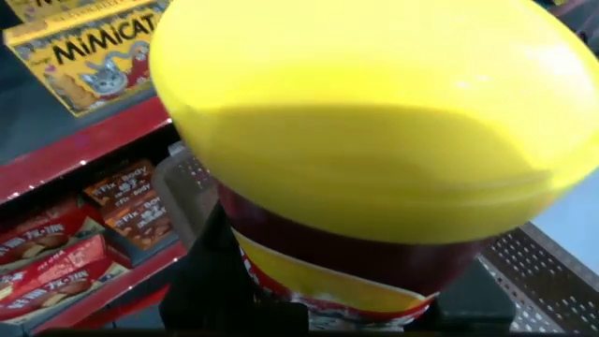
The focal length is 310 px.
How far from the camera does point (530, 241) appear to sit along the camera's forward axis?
354 mm

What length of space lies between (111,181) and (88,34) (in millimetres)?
352

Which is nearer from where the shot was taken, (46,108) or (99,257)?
(46,108)

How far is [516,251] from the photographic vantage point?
1.217 ft

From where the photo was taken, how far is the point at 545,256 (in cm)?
34.8

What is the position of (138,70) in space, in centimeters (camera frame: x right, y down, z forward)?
(-21.4, -13.0, 41.2)

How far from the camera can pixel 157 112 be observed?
1.448 feet

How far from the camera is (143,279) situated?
69.2 cm

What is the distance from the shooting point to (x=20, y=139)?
0.380 m

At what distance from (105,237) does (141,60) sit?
0.391m

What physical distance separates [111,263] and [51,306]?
0.147 metres

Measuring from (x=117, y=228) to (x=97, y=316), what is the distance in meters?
0.258

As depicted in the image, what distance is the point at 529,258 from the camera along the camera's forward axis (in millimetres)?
361

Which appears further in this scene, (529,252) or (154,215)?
(154,215)

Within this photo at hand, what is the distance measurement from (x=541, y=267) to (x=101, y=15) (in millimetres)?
582

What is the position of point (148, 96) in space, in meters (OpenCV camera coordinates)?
(-0.209, -0.099, 0.429)

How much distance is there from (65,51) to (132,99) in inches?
3.50

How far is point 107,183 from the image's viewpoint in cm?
62.1

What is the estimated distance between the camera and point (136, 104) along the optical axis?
1.382 feet

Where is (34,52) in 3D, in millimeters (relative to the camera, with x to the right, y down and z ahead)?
(-290, -126, 337)

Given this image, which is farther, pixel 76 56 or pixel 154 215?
pixel 154 215
